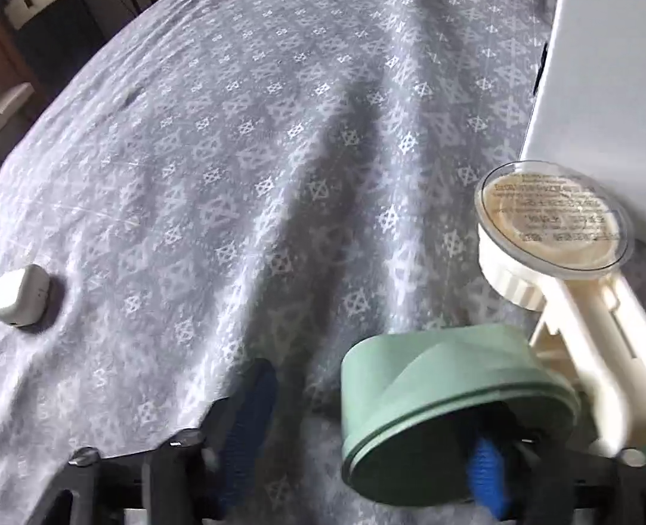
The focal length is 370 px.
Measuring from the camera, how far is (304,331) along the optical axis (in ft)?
0.42

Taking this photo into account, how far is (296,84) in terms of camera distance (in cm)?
19.7

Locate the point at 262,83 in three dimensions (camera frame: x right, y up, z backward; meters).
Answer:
(-0.040, 0.110, -0.206)

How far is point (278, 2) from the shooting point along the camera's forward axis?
27.1cm

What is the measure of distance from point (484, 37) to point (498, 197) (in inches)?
6.50

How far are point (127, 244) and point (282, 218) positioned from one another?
84 millimetres

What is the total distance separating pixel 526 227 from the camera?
0.323ft

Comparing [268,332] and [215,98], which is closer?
[268,332]

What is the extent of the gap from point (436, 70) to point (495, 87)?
3.5cm

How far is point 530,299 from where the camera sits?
0.10 metres

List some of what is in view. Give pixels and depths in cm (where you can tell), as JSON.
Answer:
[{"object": "small white earbud case", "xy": [22, 293]}, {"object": "sage-green cup", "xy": [442, 412]}, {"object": "cream clip-fan-like gadget", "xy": [575, 293], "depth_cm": 8.5}]

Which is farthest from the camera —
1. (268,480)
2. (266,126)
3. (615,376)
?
(266,126)

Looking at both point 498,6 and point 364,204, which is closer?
point 364,204

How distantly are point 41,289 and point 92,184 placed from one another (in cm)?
7.6

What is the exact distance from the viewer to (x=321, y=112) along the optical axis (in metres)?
0.18

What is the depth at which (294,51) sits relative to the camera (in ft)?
0.72

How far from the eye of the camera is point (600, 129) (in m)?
0.09

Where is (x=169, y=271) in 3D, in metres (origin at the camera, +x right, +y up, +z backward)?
(-0.068, -0.004, -0.152)
